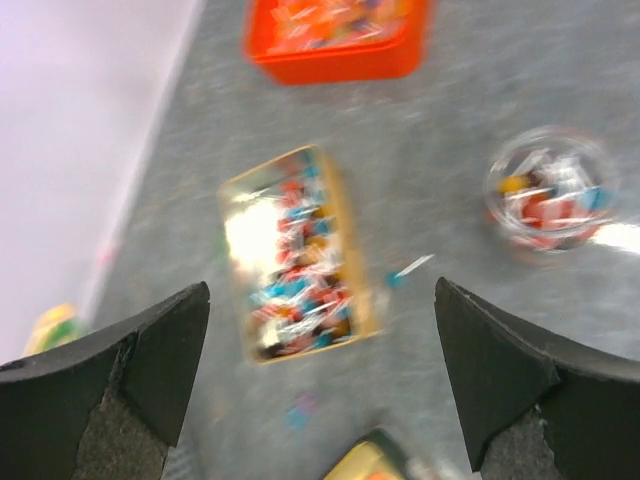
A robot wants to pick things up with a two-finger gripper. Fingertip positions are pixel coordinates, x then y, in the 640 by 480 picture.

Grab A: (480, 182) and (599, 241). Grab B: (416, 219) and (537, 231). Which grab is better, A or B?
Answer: A

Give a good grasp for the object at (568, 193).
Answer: [[480, 193], [617, 211]]

